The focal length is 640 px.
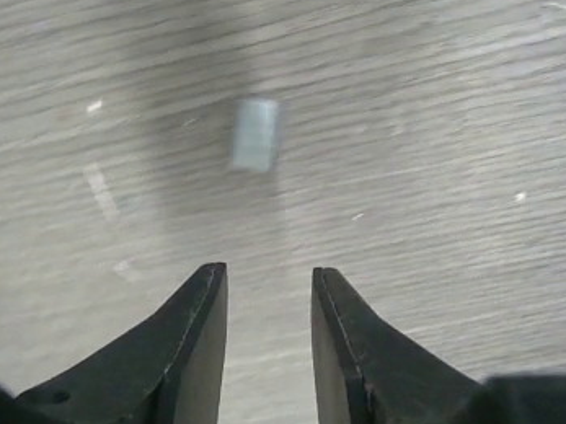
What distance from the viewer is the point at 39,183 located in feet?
0.610

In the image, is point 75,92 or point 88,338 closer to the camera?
point 75,92

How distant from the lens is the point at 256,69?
17.4 cm

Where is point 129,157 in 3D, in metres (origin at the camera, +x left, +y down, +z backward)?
(0.044, -0.016, -0.183)

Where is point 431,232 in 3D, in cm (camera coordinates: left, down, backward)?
(-4.4, 0.6, -19.2)

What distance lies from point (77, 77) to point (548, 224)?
143 mm

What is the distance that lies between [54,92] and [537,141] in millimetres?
136

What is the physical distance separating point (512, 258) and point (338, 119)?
0.069 meters

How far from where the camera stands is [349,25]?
0.170 m

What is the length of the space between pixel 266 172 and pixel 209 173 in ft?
0.054

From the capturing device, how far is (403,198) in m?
0.188

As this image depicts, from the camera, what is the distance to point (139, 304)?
200mm

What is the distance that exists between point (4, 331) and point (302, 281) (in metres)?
0.097

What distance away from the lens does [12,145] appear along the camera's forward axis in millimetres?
182

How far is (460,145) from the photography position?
183 millimetres

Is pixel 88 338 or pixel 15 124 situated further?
pixel 88 338

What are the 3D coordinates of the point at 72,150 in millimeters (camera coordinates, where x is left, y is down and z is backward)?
(60, -18, -182)

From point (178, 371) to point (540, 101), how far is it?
0.447ft

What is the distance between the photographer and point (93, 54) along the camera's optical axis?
0.173 metres

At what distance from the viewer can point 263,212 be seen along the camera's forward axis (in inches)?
7.46
